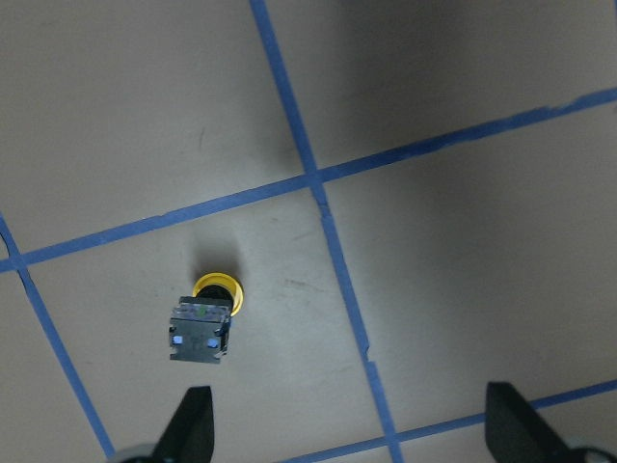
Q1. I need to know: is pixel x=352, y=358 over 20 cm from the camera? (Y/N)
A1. Y

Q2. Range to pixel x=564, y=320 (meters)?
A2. approximately 0.36 m

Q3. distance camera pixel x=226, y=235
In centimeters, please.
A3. approximately 34 cm

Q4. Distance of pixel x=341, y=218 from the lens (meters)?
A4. approximately 0.34 m

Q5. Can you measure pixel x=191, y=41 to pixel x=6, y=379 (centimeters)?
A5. approximately 31 cm

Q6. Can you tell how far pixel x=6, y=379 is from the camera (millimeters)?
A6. approximately 370 mm

